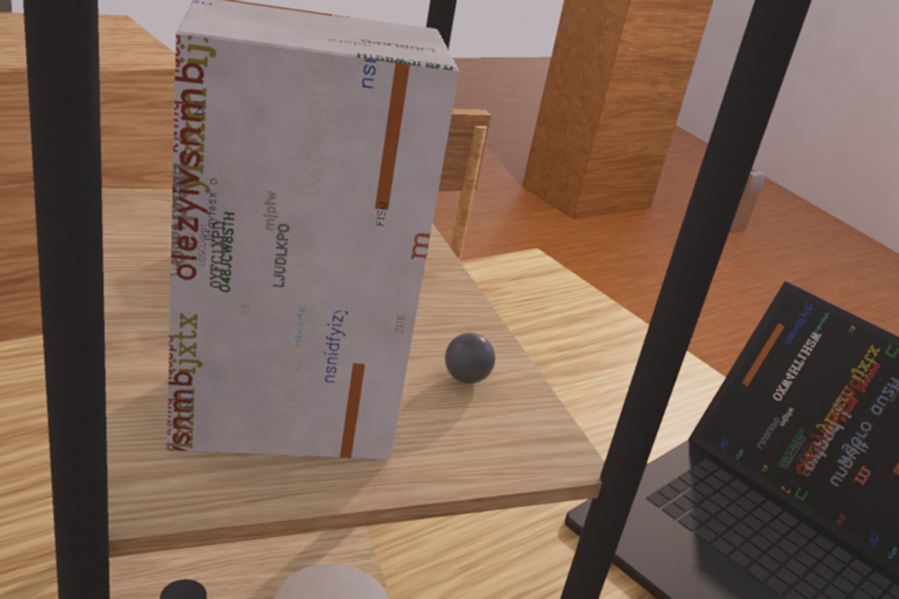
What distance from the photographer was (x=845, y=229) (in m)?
4.144

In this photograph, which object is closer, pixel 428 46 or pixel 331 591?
pixel 428 46

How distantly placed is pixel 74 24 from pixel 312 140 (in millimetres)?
98

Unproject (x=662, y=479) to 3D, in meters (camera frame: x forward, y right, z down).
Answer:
(0.906, 0.217, 0.184)

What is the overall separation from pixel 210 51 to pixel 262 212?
0.194 ft

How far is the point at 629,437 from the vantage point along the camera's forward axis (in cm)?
37.8

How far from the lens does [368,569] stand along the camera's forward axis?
74.0 centimetres

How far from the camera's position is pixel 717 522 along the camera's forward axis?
33.88 inches

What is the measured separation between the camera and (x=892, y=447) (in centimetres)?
86.5

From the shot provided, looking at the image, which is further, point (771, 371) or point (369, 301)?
point (771, 371)

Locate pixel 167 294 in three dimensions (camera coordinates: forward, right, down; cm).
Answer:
(47.2, -15.0, -0.3)

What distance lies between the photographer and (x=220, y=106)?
298mm

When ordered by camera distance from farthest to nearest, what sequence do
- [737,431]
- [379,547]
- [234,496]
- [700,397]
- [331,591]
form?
[700,397] → [737,431] → [379,547] → [331,591] → [234,496]

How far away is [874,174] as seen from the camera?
160.35 inches

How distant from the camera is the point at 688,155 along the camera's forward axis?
4.741 metres

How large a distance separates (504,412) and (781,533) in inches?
21.70

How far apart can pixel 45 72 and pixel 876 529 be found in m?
0.861
